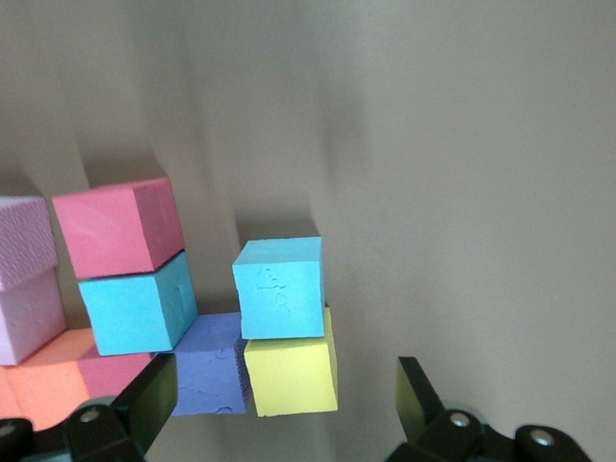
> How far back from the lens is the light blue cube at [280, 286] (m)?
0.259
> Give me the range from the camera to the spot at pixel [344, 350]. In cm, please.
33.9
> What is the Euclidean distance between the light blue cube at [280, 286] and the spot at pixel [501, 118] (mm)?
207
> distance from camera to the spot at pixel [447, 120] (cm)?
28.2
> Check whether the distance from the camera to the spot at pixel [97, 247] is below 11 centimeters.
Nope
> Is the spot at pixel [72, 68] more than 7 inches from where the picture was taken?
Yep
